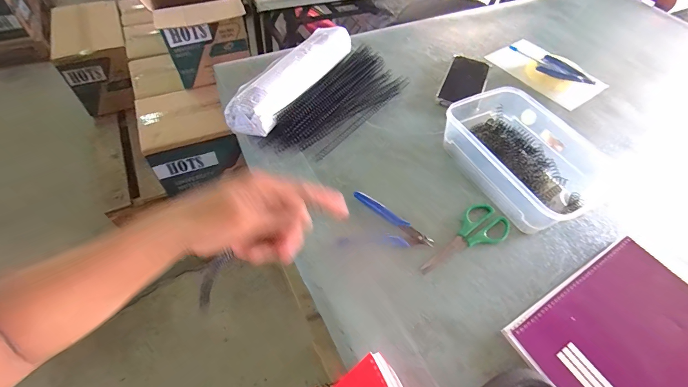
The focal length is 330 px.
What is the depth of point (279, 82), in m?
0.552
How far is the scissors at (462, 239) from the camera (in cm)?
43.5
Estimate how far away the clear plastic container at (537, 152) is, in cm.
50.5
